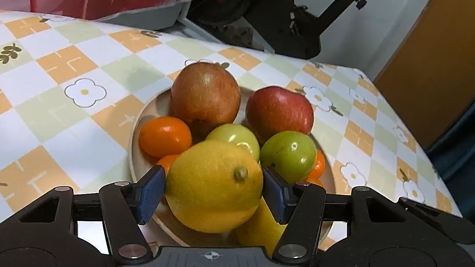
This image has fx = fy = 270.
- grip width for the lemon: 49 mm
